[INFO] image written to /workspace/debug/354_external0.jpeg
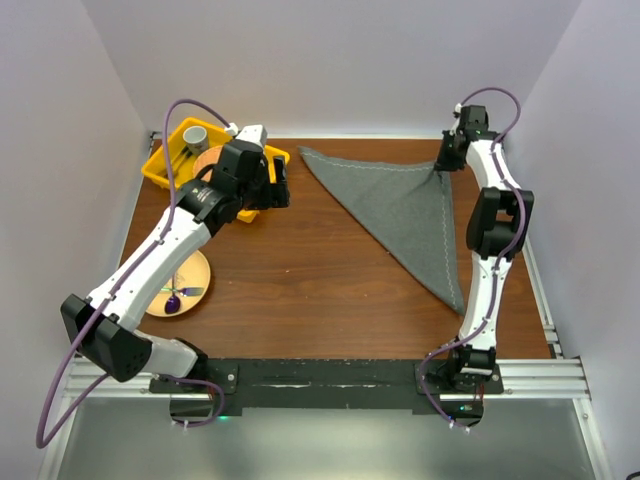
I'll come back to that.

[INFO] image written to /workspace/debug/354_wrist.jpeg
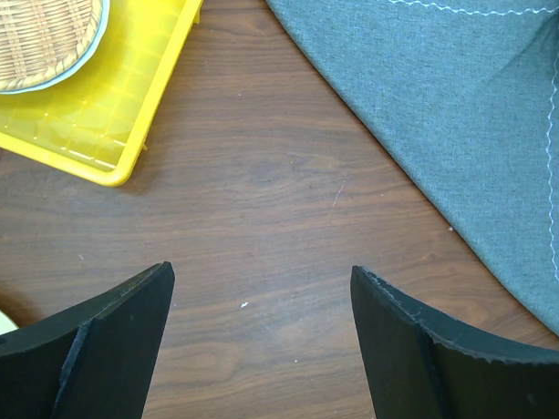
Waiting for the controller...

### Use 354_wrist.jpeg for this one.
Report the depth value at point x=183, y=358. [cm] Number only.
37.1

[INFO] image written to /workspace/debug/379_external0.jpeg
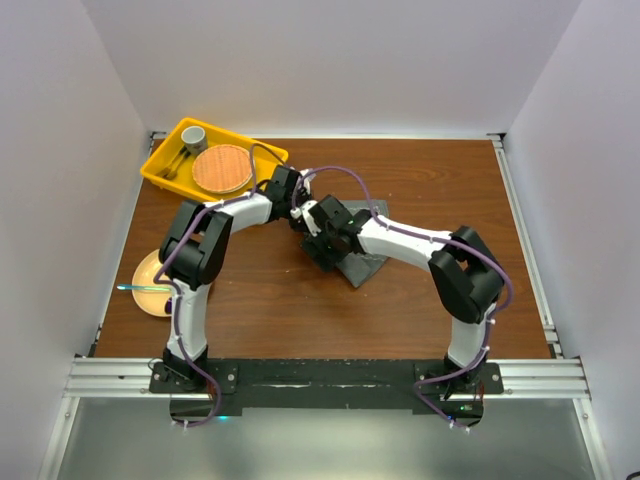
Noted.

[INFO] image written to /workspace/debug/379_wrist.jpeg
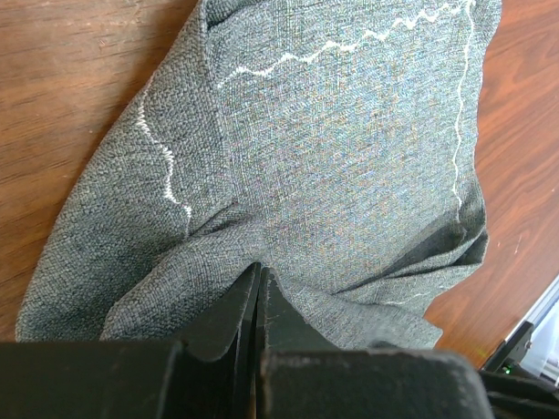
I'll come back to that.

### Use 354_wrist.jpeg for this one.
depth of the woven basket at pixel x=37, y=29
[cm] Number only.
32.3

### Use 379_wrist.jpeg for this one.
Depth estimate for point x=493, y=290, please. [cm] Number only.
38.4

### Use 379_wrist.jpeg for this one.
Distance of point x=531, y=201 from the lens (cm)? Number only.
37.0

